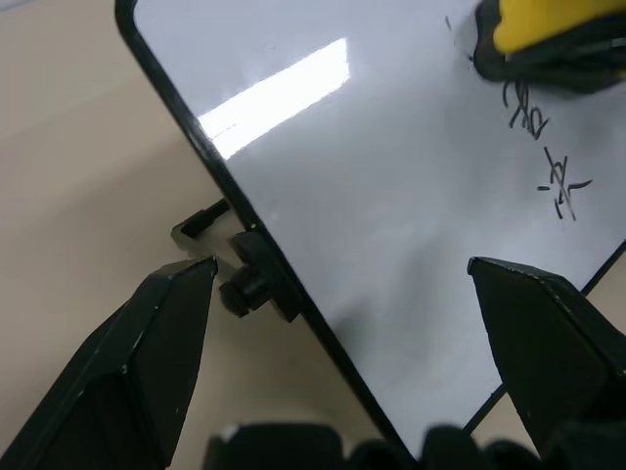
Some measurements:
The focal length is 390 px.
(1) The short column at 552,162: less than 10 cm from camera?
Solution: no
(2) From where this photo was taken, how far away is point 415,327, in cm? Leave out the unit.
Solution: 15
(3) Does the small black knob at 244,290 lie beyond 20 cm of the camera?
Solution: no
